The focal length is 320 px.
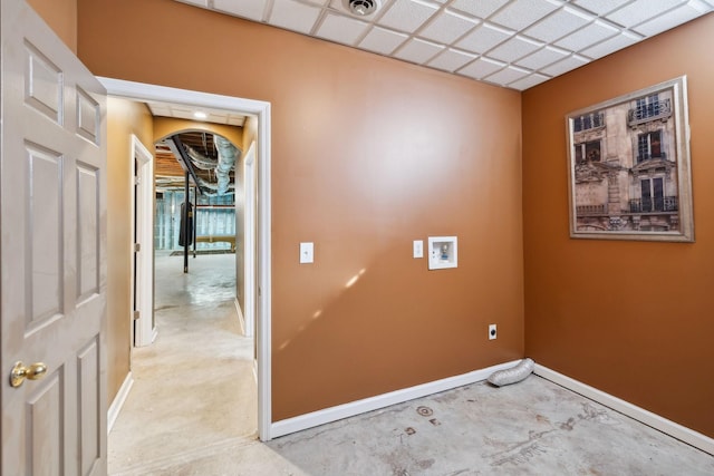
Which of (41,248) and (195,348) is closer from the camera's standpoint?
(41,248)

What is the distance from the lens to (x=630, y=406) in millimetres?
2221

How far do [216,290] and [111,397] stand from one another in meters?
4.66

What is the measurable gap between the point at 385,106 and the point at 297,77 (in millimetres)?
672

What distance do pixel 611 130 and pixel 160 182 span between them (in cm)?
1258

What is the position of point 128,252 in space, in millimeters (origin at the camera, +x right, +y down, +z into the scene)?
(-2007, 128, 2791)

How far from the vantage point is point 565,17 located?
1.87 meters

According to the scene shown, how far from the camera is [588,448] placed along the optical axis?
1.91 metres

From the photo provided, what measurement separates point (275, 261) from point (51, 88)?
4.12ft

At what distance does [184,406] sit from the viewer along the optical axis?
240cm

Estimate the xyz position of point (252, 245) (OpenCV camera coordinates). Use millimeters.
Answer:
(-1258, 94, 3828)

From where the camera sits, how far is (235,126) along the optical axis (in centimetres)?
413

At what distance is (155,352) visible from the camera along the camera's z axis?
3.42m

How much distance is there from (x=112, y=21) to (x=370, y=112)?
1542 millimetres

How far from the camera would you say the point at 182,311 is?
5.05 metres

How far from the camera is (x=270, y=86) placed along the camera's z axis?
6.57 feet

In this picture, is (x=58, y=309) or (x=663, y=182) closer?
(x=58, y=309)

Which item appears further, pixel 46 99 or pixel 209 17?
pixel 209 17

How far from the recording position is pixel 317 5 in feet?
5.78

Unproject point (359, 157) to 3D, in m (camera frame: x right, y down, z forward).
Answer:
(0.02, -0.57, 2.27)

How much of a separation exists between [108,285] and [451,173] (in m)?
2.71

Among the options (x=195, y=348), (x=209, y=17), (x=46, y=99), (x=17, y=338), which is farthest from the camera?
(x=195, y=348)

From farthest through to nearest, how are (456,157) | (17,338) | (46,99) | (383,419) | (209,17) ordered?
(456,157), (383,419), (209,17), (46,99), (17,338)
